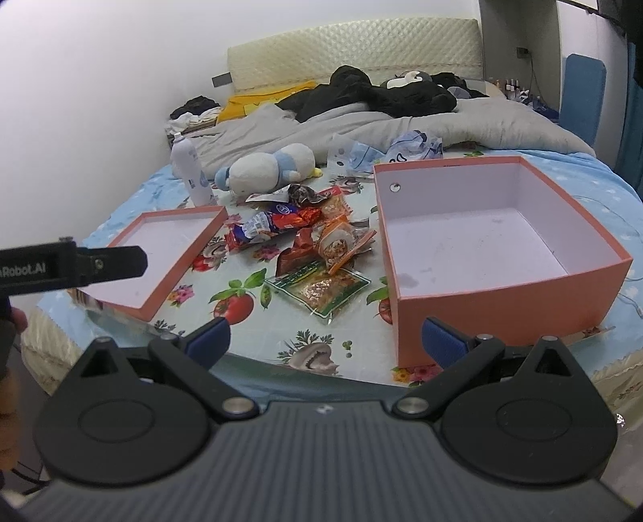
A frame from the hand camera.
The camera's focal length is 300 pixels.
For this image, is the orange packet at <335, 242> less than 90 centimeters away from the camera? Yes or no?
Yes.
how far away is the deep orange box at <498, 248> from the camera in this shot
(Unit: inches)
18.0 inches.
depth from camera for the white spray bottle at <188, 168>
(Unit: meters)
0.653 meters.
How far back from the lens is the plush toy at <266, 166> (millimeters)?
704 millimeters.
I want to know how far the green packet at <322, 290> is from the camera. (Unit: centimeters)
43.6 centimeters.
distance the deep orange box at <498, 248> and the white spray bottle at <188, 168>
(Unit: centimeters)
69.1 centimeters.
